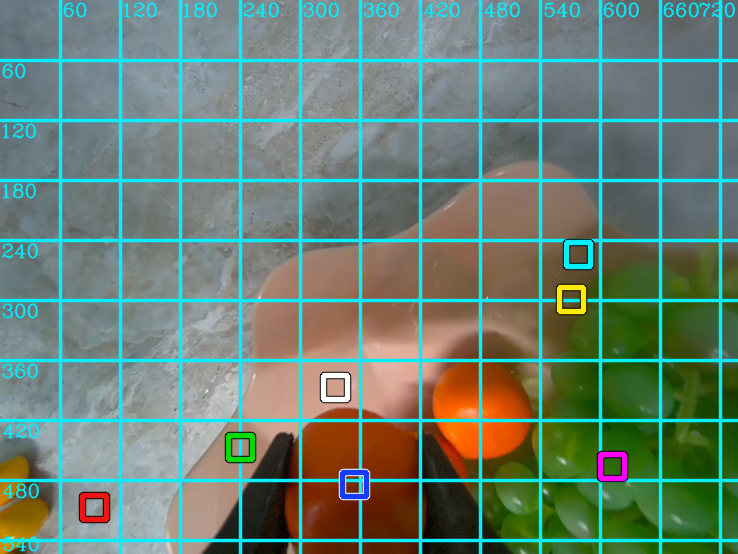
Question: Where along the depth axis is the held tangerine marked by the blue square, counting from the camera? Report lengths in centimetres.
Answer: I'd say 7.7 cm.

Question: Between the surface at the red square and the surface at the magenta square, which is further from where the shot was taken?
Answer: Probably the surface at the red square.

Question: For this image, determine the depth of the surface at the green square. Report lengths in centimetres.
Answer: The depth is 13.1 cm.

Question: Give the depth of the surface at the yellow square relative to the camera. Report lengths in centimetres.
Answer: 14.0 cm from the camera.

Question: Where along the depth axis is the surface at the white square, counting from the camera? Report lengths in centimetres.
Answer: Depth: 14.9 cm.

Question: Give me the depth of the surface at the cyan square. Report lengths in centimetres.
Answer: 13.1 cm.

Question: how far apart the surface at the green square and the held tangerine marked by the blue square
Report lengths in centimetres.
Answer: Close to 7.7 cm.

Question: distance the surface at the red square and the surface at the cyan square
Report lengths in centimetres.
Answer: 29.9 cm or so.

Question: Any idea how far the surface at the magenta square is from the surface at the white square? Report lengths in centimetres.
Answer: 10.6 cm

